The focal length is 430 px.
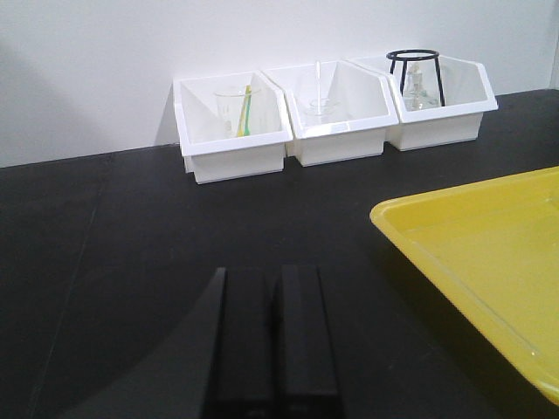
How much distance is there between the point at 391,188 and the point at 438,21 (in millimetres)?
444

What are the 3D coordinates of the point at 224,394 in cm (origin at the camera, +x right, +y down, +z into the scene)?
(-0.8, 3.5, 7.4)

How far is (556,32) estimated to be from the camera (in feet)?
2.940

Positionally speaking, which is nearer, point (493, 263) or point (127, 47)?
point (493, 263)

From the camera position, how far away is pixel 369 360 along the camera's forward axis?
0.082m

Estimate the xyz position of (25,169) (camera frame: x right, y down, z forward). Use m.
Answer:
(-0.420, -0.036, 0.747)

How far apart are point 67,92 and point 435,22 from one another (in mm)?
685

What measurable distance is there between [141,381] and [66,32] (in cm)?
76.0

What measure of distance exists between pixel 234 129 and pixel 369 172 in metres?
0.247

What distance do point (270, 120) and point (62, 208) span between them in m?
0.321

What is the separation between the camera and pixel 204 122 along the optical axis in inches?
30.25

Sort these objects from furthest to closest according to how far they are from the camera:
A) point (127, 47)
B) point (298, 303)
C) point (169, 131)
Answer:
point (169, 131) > point (127, 47) > point (298, 303)

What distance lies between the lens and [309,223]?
50.8cm

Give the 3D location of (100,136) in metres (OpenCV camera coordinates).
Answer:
(-0.307, -0.098, 0.781)

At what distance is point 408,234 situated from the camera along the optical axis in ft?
1.507

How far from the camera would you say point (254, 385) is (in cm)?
7.6

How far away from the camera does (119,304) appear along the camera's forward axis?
403 mm

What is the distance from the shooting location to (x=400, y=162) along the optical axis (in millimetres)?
646

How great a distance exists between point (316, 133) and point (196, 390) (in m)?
0.566

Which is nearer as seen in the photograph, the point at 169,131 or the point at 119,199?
the point at 119,199

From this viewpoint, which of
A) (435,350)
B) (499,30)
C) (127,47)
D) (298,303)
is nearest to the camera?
(298,303)

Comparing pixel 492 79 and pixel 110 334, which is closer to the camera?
pixel 110 334

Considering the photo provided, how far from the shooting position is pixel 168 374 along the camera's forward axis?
2.83 inches
